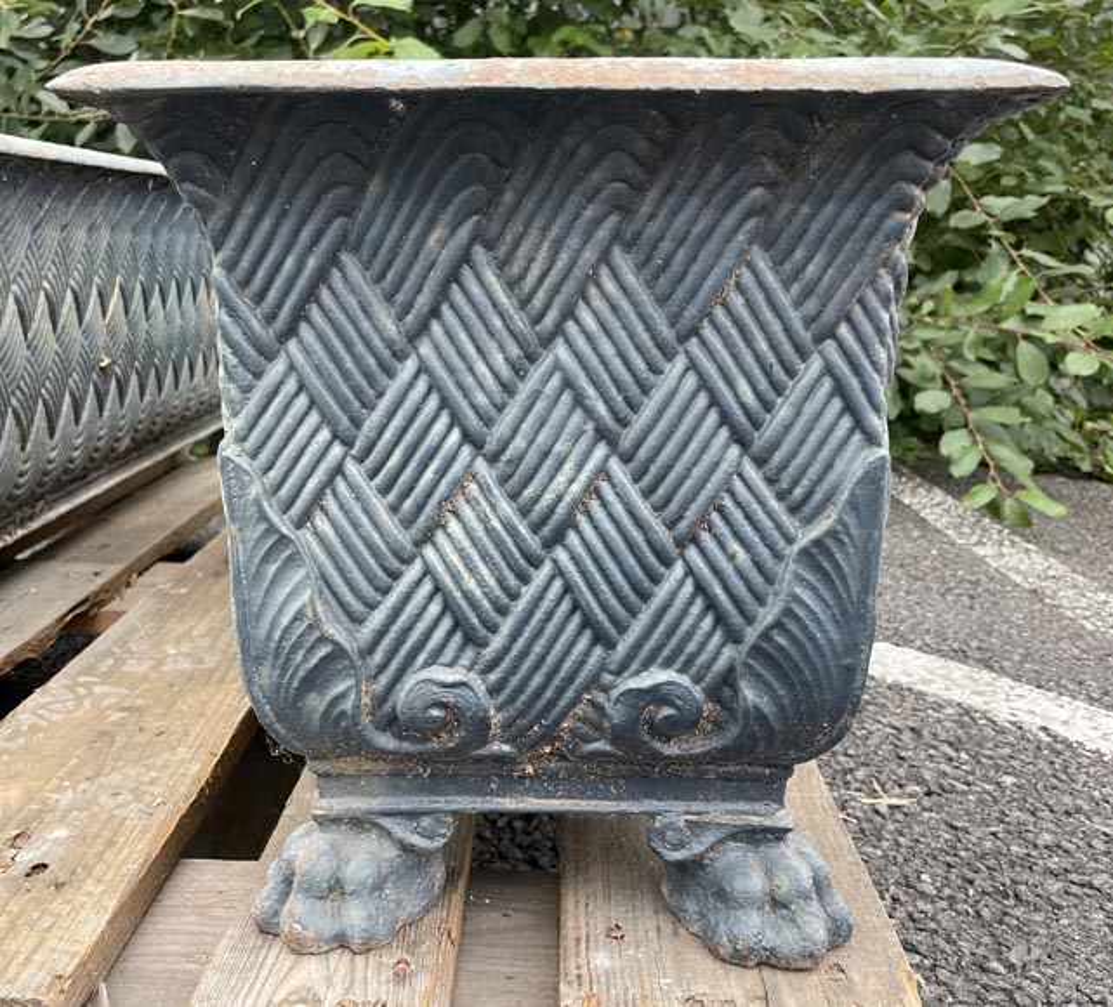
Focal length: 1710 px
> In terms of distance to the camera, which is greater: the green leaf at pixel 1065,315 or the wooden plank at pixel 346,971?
green leaf
